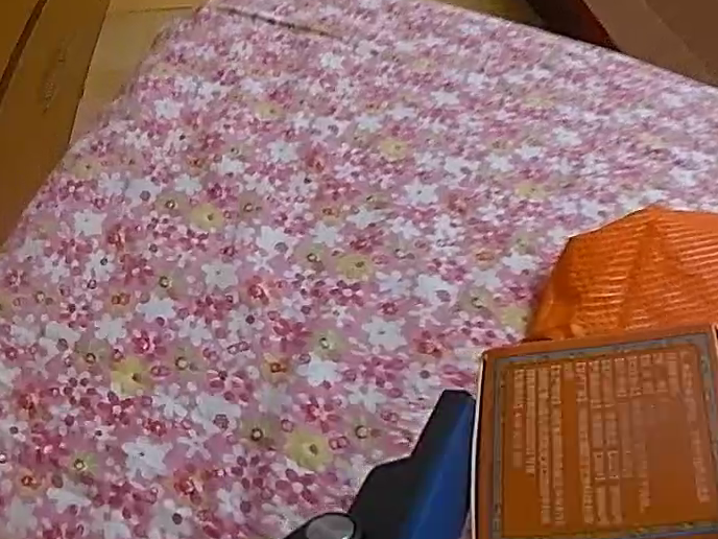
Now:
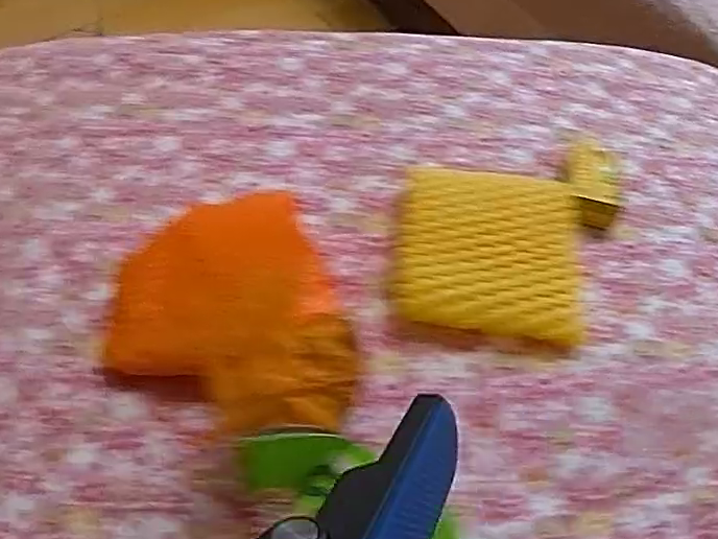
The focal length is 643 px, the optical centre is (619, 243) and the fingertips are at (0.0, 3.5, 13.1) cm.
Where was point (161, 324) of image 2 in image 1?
[624, 310]
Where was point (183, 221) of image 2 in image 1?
[646, 218]
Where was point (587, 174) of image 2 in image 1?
out of view
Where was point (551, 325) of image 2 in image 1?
out of view
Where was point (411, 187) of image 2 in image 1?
out of view
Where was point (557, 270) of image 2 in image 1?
out of view
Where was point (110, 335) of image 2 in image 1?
[536, 306]
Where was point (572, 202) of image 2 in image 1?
out of view
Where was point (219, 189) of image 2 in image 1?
[633, 196]
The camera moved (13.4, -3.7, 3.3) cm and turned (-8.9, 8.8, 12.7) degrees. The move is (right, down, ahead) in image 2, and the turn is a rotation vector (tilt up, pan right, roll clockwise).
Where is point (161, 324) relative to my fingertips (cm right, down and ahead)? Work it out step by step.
Same point in image 1: (624, 310)
Lens distortion: too large to triangulate
Depth by eye ≈ 18.2 cm
Right of the camera ≈ -16.1 cm
Down from the camera ≈ 2.8 cm
Offset = (right, down, depth) - fingertips = (-16.1, 2.8, 18.2) - (0.0, 3.5, 13.1) = (-16.1, -0.7, 5.1) cm
Between the fingers? no
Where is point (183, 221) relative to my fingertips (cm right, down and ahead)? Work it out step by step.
Same point in image 1: (646, 218)
Lens distortion: too large to triangulate
Depth by eye ≈ 20.3 cm
Right of the camera ≈ -16.6 cm
Down from the camera ≈ -0.8 cm
Offset = (right, down, depth) - fingertips = (-16.6, -0.8, 20.3) - (0.0, 3.5, 13.1) = (-16.6, -4.3, 7.2) cm
Between the fingers? no
